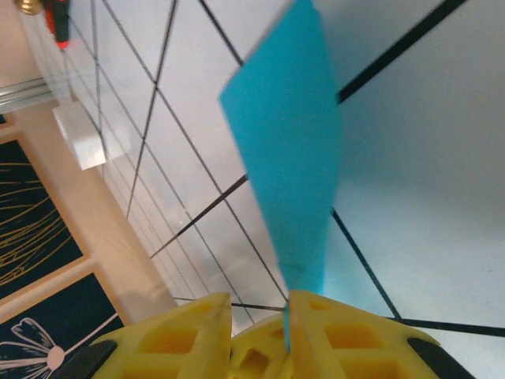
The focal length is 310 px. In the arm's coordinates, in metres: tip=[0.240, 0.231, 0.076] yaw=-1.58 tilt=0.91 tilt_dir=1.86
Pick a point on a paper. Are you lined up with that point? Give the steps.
Paper: pixel (292, 158)
Where the gripper would land if it went straight down: (385, 210)
Gap right in the image ≈ -0.050 m
Gap up in the image ≈ 0.001 m
Image right, in the arm's axes = (cos(yaw), sin(yaw)) = (cos(-1.58), sin(-1.58)) = (-0.009, -1.000)
Image up, in the arm's axes = (-sin(yaw), cos(yaw)) = (1.000, -0.009)
Move = gap right × image right + gap up × image up = -0.050 × (-0.009, -1.000) + 0.001 × (1.000, -0.009) = (0.001, 0.050) m
New position = tip + move = (0.240, 0.231) + (0.001, 0.050) = (0.241, 0.281) m
Distance to move = √(0.001² + 0.050²) = 0.050 m
Lined up (within 0.02 m)? 0.050 ≥ 0.02, so no
